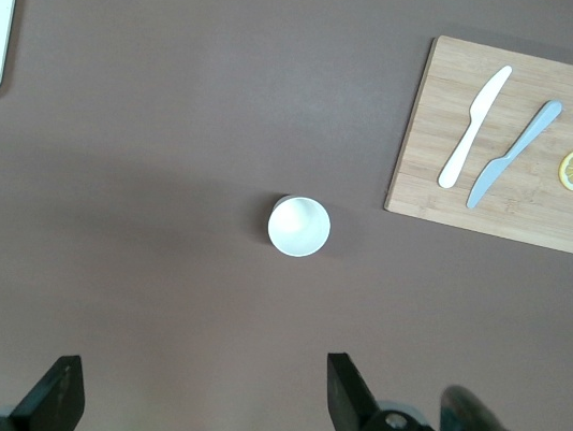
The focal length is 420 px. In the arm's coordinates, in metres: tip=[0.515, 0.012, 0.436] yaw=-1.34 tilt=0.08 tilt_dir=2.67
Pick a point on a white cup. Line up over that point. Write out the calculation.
White cup: at (299, 223)
Going straight down, the gripper lands at: (237, 196)
Error right in the image ≈ 0.090 m
Error up in the image ≈ -0.038 m
Image right, in the arm's axes = (cos(yaw), sin(yaw)) = (cos(-1.34), sin(-1.34)) = (0.229, -0.973)
Image up, in the arm's axes = (-sin(yaw), cos(yaw)) = (0.973, 0.229)
Move = error right × image right + error up × image up = 0.090 × (0.229, -0.973) + (-0.038) × (0.973, 0.229) = (-0.016, -0.096) m
New position = tip + move = (0.515, 0.012) + (-0.016, -0.096) = (0.499, -0.084) m
Distance to move = √((-0.016)² + (-0.096)²) = 0.097 m
Already lined up (within 0.02 m)? 0.097 ≥ 0.02, so no
